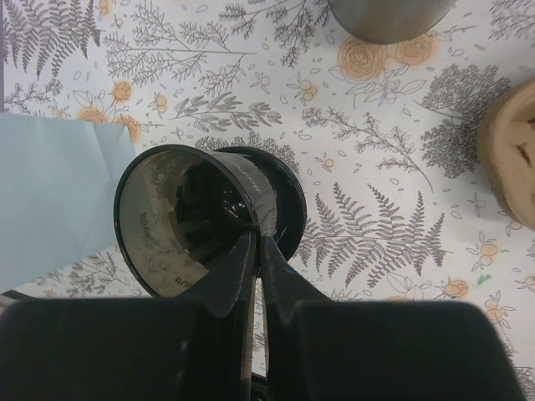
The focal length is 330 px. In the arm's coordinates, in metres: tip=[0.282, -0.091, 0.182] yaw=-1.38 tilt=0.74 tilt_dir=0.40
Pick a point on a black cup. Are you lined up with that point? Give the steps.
Black cup: at (186, 200)
Where the gripper would land if it went straight down: (265, 233)
Gap right in the image ≈ -0.067 m
Gap up in the image ≈ 0.006 m
Image right, in the arm's axes = (cos(yaw), sin(yaw)) = (cos(-1.38), sin(-1.38)) = (0.190, -0.982)
Image up, in the arm's axes = (-sin(yaw), cos(yaw)) = (0.982, 0.190)
Move = gap right × image right + gap up × image up = -0.067 × (0.190, -0.982) + 0.006 × (0.982, 0.190) = (-0.007, 0.067) m
Target = tip + move = (0.282, -0.091) + (-0.007, 0.067) = (0.275, -0.024) m
Distance to move = √((-0.007)² + 0.067²) = 0.067 m
Lined up (within 0.02 m)? 0.067 ≥ 0.02, so no
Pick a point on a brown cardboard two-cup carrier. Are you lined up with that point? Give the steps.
Brown cardboard two-cup carrier: at (506, 148)
Where the gripper would land if it went straight down: (265, 233)
Gap right in the image ≈ 0.143 m
Gap up in the image ≈ 0.043 m
Image right, in the arm's axes = (cos(yaw), sin(yaw)) = (cos(-1.38), sin(-1.38)) = (0.190, -0.982)
Image up, in the arm's axes = (-sin(yaw), cos(yaw)) = (0.982, 0.190)
Move = gap right × image right + gap up × image up = 0.143 × (0.190, -0.982) + 0.043 × (0.982, 0.190) = (0.069, -0.132) m
Target = tip + move = (0.282, -0.091) + (0.069, -0.132) = (0.351, -0.223) m
Distance to move = √(0.069² + (-0.132)²) = 0.149 m
Lined up (within 0.02 m)? 0.149 ≥ 0.02, so no
